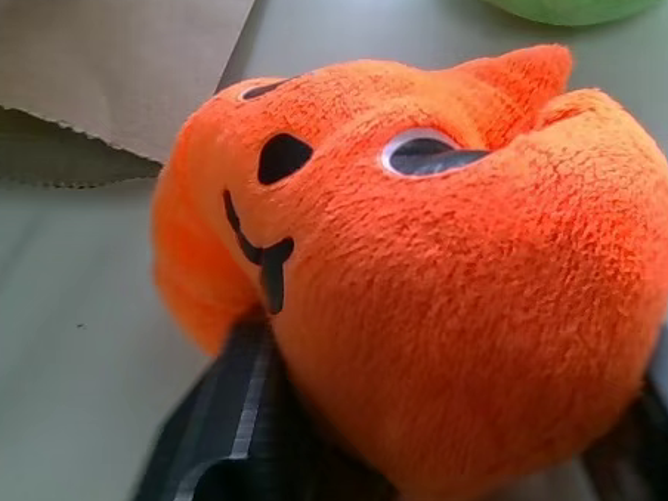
Is the spot at <228, 386> nearer to the camera than the spot at <169, 108>, or the other way round?
[A] the spot at <228, 386> [B] the spot at <169, 108>
[A]

Which sits closer to the camera, the spot at <540, 127> or the spot at <529, 102>, in this frame?
[A] the spot at <529, 102> [B] the spot at <540, 127>
[B]

Work out how far the spot at <578, 107> is from the camera's viewpoint.
[A] 13 cm [B] 3 cm [C] 8 cm [D] 5 cm
[C]

What's the camera depth reading for the spot at <277, 101>?
[A] 8 cm [B] 4 cm
[A]

Depth reading at the spot at <488, 148>?
[A] 22 cm [B] 9 cm [C] 35 cm [D] 14 cm
[B]

Distance between the spot at <228, 386> and the spot at <169, 108> please
[A] 9 cm [B] 6 cm
[A]

Tell me how far it is between the spot at <529, 102> and the spot at <578, 107>.
[A] 2 cm [B] 5 cm [C] 10 cm
[A]

